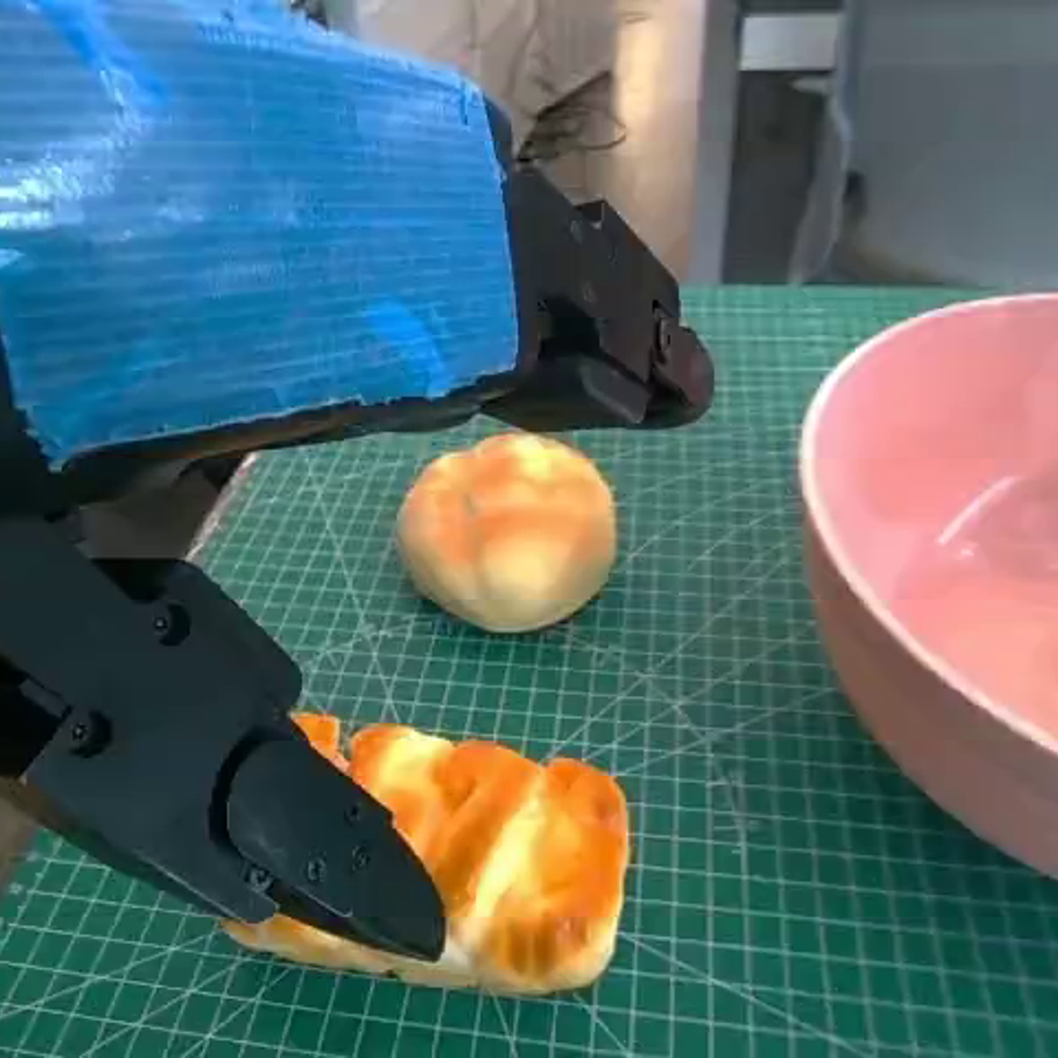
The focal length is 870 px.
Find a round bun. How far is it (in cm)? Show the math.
Location: (503, 532)
Edges: (397, 532), (616, 532)
Size in the image = 616 - 397 = 219 px
Actual size ~ 7.8 cm
Distance = focal length * actual size / size in the image = 870 * 7.8 / 219 = 31.0 cm
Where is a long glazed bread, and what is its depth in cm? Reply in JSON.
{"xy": [479, 847], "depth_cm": 20.8}
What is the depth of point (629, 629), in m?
0.309
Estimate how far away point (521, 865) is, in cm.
20.6
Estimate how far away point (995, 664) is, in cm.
27.6
